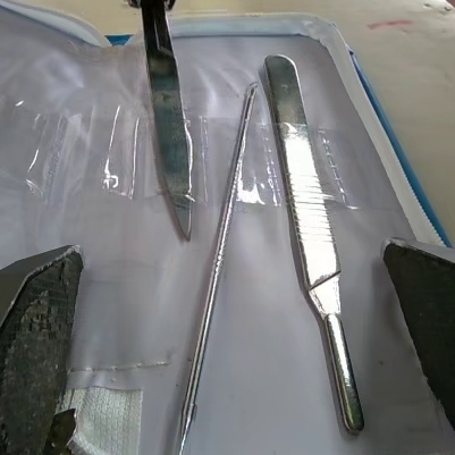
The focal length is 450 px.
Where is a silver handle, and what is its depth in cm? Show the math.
Pixel: (351, 406)
Opposite edges: (331, 313), (356, 433)
Size in the image = √((356 − 331)² + (433 − 313)²) = 123 px
True size ≈ 2.3 cm
Distance = focal length × true size / size in the image = 450 × 2.3 / 123 = 8.4 cm
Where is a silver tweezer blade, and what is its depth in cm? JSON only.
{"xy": [174, 153], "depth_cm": 12.3}
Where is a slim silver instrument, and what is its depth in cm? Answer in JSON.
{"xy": [318, 258], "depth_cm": 10.3}
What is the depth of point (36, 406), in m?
0.07
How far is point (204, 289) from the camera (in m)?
0.10
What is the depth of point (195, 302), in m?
0.10
